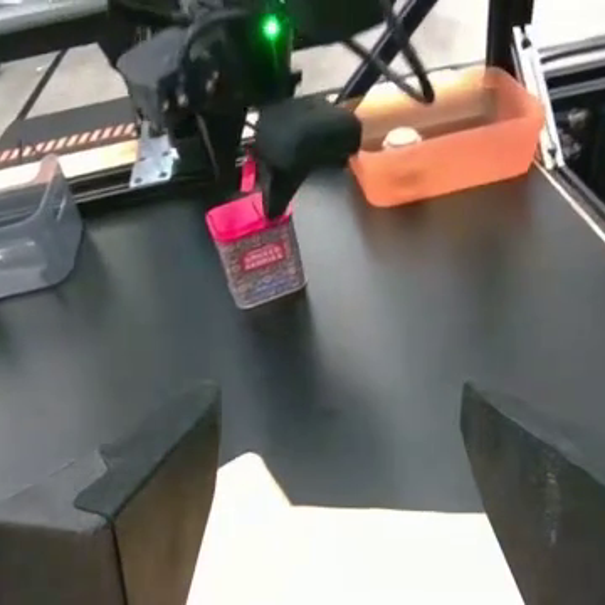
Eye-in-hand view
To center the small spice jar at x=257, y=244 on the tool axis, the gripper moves 1.6 inches to the left and 1.9 inches down.
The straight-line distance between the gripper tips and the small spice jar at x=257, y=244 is 13.5 inches.
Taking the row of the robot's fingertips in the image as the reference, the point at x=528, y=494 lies below it.
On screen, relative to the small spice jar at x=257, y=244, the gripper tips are lower.
